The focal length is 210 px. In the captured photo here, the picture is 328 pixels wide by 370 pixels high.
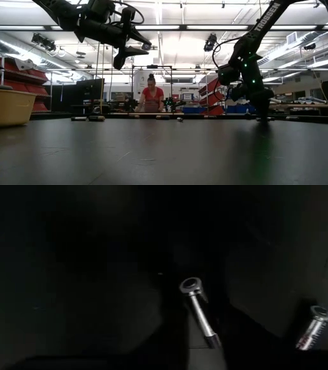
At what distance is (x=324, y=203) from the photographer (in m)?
0.065

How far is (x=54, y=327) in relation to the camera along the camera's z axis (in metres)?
0.089

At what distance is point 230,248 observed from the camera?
7.3 centimetres

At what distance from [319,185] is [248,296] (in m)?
0.047

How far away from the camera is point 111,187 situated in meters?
0.064

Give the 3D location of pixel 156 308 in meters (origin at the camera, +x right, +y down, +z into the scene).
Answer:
(-0.003, 0.013, 0.087)

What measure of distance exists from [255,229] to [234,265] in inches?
0.62

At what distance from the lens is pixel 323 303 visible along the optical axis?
0.088 metres

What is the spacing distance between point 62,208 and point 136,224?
0.023 m

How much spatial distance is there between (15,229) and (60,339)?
0.158ft

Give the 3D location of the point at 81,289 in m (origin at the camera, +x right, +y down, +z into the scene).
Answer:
(-0.030, 0.005, 0.079)

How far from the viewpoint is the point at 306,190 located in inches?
2.49

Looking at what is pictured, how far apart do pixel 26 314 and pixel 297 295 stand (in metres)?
0.112

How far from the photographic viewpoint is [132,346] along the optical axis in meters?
0.098

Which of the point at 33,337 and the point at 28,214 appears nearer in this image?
the point at 28,214

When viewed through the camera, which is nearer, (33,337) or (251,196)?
(251,196)

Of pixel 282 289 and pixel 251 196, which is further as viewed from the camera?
pixel 282 289

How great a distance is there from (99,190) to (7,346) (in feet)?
0.271

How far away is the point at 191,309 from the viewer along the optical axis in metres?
0.089

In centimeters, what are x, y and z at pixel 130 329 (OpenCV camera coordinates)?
(-1.4, 2.2, 9.1)

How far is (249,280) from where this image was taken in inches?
3.22
